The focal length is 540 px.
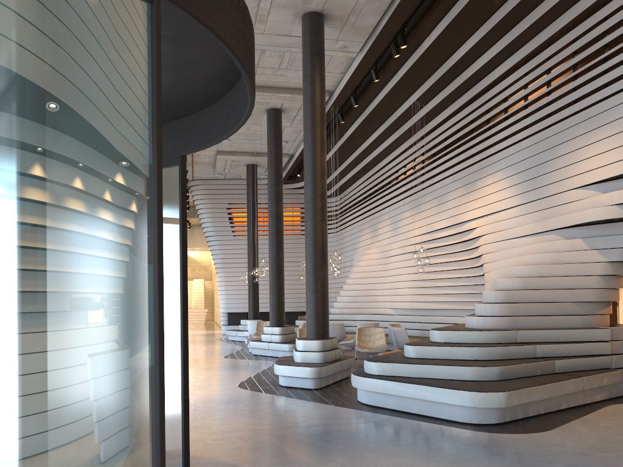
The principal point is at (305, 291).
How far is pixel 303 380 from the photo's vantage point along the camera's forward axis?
8.09 meters

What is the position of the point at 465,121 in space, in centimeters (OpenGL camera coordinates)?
(324, 343, -1084)

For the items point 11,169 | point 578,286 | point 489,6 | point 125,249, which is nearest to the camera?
point 11,169

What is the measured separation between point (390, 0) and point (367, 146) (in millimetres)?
6532

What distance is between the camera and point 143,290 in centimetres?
183

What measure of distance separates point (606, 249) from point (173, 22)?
21.9 feet

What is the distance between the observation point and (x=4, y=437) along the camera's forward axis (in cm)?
151

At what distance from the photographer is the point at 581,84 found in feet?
24.9

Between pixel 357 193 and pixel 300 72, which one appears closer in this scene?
pixel 300 72

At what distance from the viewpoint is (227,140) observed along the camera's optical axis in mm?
15867

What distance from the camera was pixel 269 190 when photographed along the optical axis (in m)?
13.0

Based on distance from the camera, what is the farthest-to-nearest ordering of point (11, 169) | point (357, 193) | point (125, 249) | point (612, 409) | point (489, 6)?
point (357, 193) > point (489, 6) > point (612, 409) > point (125, 249) > point (11, 169)

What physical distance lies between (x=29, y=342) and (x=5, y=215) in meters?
0.37

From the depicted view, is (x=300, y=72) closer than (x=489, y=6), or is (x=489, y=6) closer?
(x=489, y=6)

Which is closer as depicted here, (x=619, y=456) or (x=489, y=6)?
(x=619, y=456)

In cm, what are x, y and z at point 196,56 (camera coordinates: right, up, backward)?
(-61, 133, -302)

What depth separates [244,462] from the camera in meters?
4.45

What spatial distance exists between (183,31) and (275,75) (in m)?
9.30

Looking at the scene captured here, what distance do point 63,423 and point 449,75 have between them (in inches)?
406

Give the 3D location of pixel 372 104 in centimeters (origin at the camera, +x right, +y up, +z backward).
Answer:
(156, 437, -1250)

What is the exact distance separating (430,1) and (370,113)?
4.25 metres

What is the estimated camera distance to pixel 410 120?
41.3 feet

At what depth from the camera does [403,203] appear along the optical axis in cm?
1395
